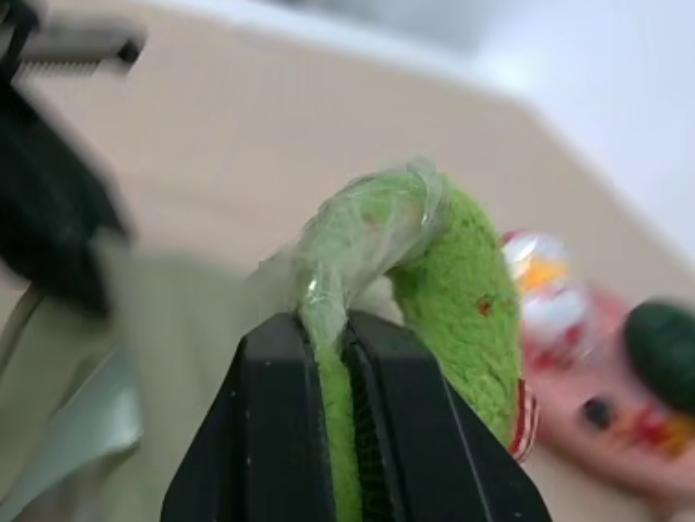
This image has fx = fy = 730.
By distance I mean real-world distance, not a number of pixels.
**How far is point 549,152 located from point 481,263? Spell it out.**
seventy-four centimetres

**Distance of point 492,463 from the lens? Spell it out.**
seven centimetres

**How far off is point 636,432 from point 390,232? Spell it out.**
thirty-eight centimetres

**depth of point 390,232
Spell it out.**
ten centimetres

**From this vantage point, how far off is point 248,356? Spell it out.**
eight centimetres

**Along the viewing direction, how far away is point 481,263? Spell it out.**
twelve centimetres

**Checking: how far is point 636,432 from my camera right now? Spell it out.**
forty-three centimetres

